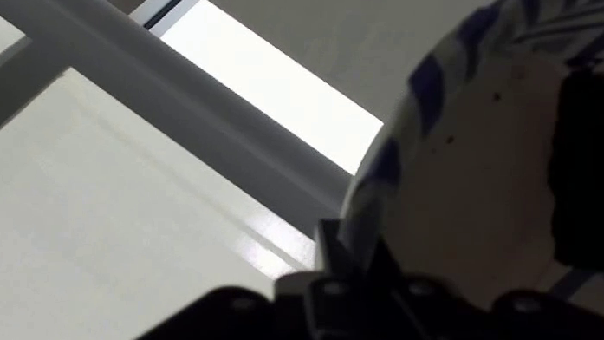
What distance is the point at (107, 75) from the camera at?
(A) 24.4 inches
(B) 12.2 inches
(A) 24.4 inches
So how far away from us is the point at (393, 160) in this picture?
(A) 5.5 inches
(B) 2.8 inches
(A) 5.5 inches
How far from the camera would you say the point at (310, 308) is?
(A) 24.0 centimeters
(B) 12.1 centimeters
(B) 12.1 centimeters
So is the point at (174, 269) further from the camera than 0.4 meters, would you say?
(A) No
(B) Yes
(B) Yes
